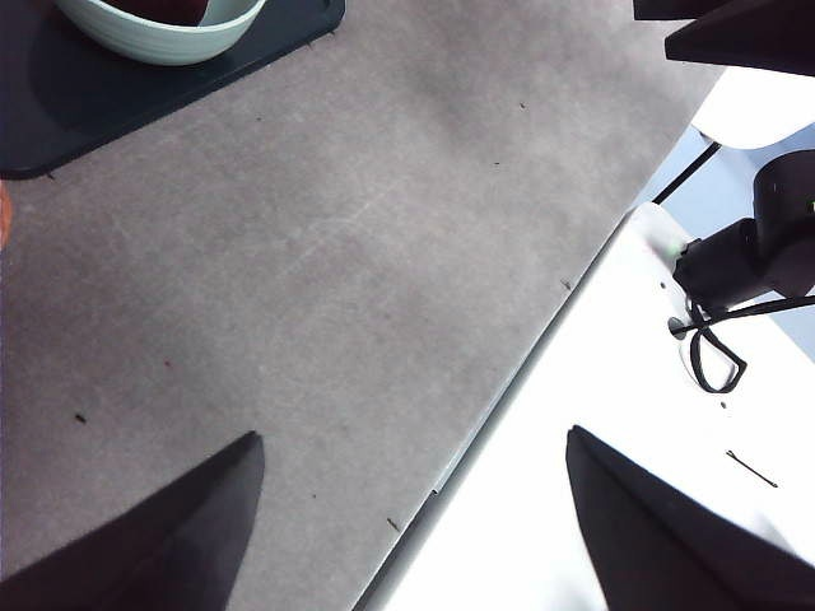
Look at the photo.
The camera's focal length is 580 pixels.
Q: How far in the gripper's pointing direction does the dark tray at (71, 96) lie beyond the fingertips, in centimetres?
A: It's 21.6 centimetres.
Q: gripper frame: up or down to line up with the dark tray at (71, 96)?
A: Go up.
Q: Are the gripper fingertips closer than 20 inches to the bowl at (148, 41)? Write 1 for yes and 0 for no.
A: 1
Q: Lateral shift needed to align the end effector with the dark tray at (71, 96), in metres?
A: 0.180 metres left.
